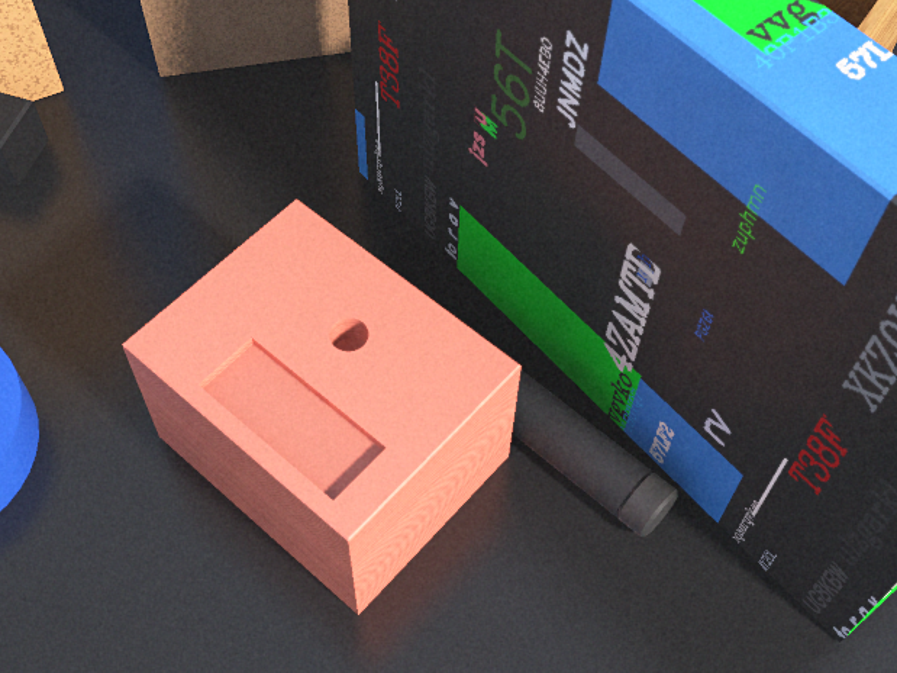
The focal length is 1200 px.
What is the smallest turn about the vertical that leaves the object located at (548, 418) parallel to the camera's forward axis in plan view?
About 50°.
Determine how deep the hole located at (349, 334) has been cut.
About 1 cm.
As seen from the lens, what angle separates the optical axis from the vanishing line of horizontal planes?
About 58°.
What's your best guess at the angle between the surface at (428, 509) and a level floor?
About 90°.
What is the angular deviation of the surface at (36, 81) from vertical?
About 0°.
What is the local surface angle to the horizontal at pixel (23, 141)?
About 90°.
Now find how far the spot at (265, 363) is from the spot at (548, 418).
About 8 cm.
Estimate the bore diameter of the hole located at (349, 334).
About 1 cm.
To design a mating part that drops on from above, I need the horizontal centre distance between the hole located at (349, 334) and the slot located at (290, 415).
About 3 cm.
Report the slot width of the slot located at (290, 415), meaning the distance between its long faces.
About 2 cm.
